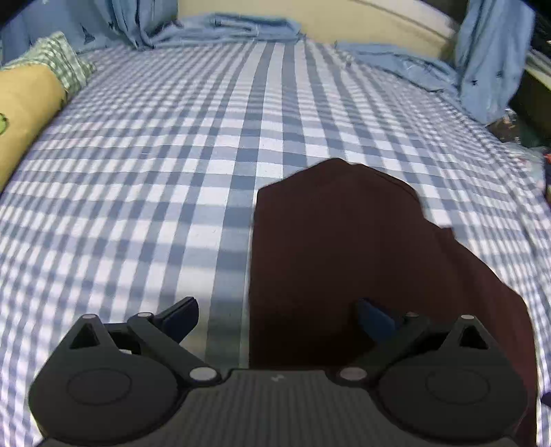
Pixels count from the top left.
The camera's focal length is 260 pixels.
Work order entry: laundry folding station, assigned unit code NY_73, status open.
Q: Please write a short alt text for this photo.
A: A dark brown piece of fabric lies on a blue and white striped sheet, with black gripper fingers in the foreground.
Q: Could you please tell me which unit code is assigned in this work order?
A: The assigned unit code is NY_73.
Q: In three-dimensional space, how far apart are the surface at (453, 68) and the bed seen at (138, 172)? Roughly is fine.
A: about 115 cm
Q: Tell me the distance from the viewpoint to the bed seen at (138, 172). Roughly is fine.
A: about 28 cm
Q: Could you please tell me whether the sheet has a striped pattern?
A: Yes, it's striped.
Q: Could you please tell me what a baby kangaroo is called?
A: A baby kangaroo is called a joey.
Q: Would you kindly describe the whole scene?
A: A dark piece of cloth is spread out on a blue, white and grey patterned sheet, with bands of sunlight falling across it. Part of something yellow shows at the left edge, and bunched blue fabric runs along the far side. Two black gripper fingers reach in from the bottom of the view.
